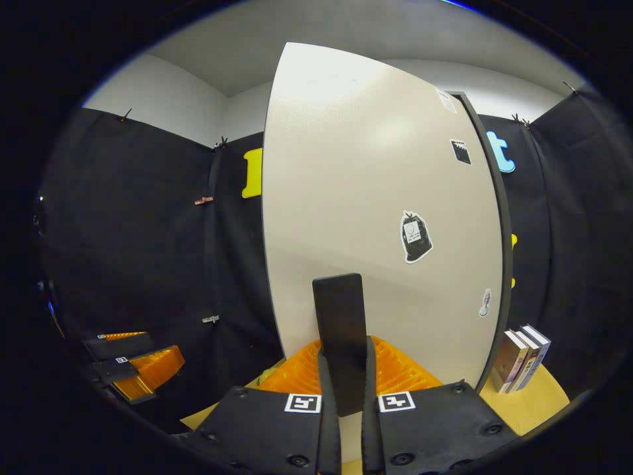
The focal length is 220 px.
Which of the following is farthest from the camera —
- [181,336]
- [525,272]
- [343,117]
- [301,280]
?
[181,336]

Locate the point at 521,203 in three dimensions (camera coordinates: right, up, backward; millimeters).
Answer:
(961, 199, -643)

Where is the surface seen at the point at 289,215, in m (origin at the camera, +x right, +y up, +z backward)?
(-0.019, 0.017, -0.147)

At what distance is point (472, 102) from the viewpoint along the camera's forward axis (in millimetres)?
826

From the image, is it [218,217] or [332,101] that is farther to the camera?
[218,217]

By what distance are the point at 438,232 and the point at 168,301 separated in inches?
46.02

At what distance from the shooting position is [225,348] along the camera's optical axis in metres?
0.838

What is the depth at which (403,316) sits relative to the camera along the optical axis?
0.155 m

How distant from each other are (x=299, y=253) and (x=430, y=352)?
0.162m

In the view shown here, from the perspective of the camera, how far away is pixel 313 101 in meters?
0.163

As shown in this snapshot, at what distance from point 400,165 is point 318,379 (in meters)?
0.192

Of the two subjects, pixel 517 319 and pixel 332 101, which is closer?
pixel 332 101

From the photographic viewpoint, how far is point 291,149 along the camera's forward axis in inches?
5.97

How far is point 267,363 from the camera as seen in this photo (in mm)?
833

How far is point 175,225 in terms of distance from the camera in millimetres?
873

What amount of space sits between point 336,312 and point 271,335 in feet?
2.821

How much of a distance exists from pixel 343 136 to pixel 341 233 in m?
0.097

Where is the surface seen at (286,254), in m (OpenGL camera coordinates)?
(-0.021, -0.013, -0.143)

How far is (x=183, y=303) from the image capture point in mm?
846

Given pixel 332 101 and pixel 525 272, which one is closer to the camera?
pixel 332 101

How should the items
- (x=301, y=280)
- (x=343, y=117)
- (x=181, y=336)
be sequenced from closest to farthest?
(x=301, y=280) → (x=343, y=117) → (x=181, y=336)

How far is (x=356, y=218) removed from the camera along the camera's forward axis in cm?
15.8

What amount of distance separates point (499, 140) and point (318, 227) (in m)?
1.167
